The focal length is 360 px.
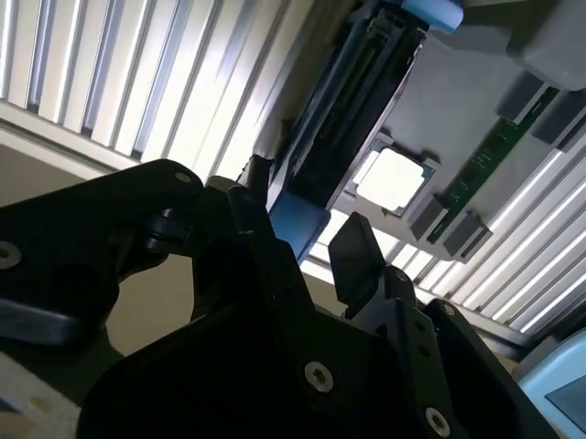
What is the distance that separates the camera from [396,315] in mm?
89

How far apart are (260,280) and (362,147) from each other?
0.236 feet

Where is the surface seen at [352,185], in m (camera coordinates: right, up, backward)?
(0.046, 0.029, -0.281)

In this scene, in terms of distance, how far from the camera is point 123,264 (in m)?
0.08

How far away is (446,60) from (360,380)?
24.5 centimetres

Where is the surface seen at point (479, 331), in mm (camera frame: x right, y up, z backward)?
(202, -119, -390)

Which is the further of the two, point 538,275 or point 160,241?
point 538,275

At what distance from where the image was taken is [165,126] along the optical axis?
279 millimetres

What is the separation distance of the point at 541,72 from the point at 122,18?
0.25 metres

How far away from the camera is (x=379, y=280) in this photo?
11.4 centimetres

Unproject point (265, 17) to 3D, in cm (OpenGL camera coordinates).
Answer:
(-1.9, 13.9, -24.2)

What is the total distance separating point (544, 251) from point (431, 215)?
137 millimetres

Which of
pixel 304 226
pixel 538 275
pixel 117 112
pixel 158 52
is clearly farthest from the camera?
pixel 538 275

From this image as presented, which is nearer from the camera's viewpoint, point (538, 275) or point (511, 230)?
point (511, 230)

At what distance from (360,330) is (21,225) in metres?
0.07

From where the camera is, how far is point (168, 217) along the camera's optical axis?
9.2cm

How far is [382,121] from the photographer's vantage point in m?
0.13

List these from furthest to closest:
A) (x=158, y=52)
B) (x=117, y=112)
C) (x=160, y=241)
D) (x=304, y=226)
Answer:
(x=117, y=112) > (x=158, y=52) > (x=304, y=226) > (x=160, y=241)

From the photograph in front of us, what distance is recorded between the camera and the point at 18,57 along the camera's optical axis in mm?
255

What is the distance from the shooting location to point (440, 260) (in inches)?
13.40

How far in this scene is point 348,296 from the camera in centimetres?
12.4

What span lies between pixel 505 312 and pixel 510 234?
0.318 feet

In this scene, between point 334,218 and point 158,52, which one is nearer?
point 158,52
